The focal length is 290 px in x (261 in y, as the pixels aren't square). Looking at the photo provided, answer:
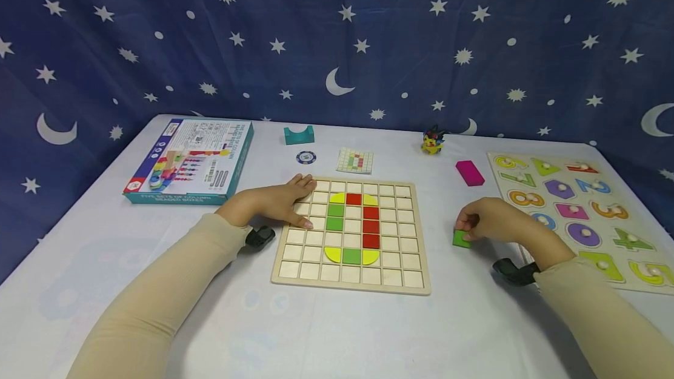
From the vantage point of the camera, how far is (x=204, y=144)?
542 mm

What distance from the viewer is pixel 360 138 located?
636 millimetres

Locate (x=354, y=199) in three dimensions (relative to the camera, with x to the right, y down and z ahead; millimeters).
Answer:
(31, 19, 511)

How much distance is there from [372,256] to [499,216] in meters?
0.185

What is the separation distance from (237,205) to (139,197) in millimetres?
210

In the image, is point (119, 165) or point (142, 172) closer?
point (142, 172)

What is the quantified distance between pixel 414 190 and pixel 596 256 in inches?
11.40

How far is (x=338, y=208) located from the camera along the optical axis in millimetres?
493

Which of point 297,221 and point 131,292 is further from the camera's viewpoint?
point 297,221

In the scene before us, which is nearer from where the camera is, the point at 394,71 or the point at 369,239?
the point at 369,239

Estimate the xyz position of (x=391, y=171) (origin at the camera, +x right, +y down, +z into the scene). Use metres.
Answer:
(0.106, -0.040, 0.567)

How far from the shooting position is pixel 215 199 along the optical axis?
470 millimetres

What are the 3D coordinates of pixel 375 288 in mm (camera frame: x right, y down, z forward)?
(53, 153, 408)

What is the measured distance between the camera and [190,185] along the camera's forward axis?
18.68 inches

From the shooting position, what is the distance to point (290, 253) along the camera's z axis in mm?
433

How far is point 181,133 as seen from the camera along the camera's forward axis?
1.846ft

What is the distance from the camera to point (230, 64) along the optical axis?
53.9 cm

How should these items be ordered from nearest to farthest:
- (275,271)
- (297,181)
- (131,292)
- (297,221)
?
(131,292), (275,271), (297,221), (297,181)

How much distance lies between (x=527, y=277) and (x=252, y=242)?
362 millimetres

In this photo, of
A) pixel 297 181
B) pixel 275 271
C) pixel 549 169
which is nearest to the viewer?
pixel 275 271

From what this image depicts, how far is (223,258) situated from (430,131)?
45.0 cm

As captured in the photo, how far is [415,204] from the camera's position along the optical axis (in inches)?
20.17

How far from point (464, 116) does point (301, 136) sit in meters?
0.364
